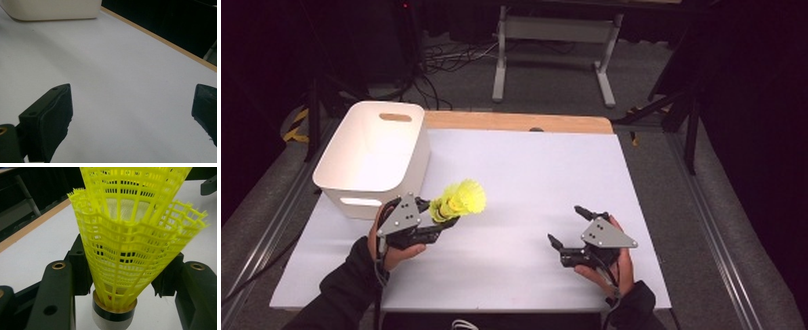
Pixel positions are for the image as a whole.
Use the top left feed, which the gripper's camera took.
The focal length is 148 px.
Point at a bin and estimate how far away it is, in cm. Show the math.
Location: (51, 9)
Opposite edges: (4, 10), (99, 10)
Size in pixels = 99 − 4 = 95 px
Physical size ≈ 23.2 cm
Distance = focal length × physical size ÷ size in pixels = 148 × 23.2 ÷ 95 = 36.1 cm
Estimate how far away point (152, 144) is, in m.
0.171
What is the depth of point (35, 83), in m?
0.201
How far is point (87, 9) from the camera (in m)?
0.413
